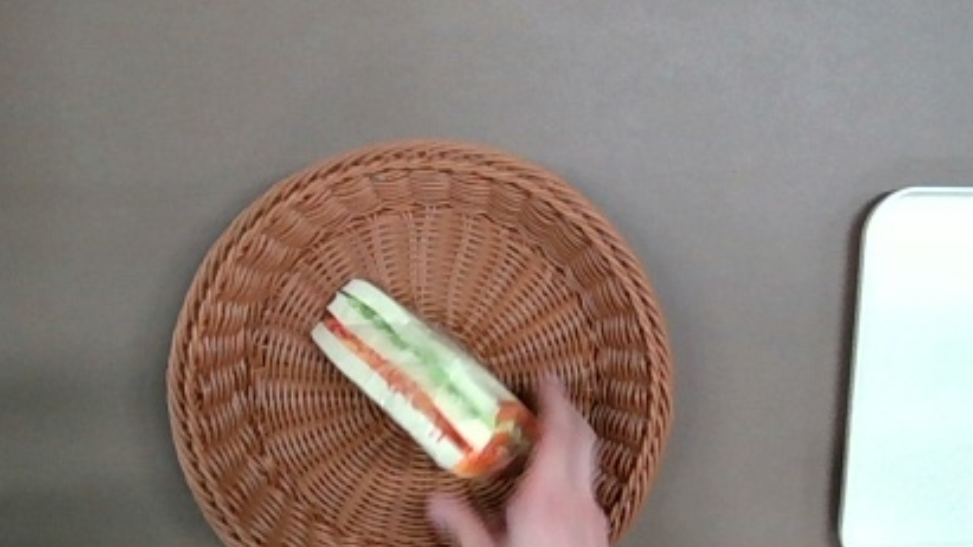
Query: On screen, relative to the sandwich, is the basket at (474, 235) up or down?
Result: up
Query: Hey, quick question: would the sandwich be narrow enough for the gripper if the fingers open to 31 mm?
Result: no
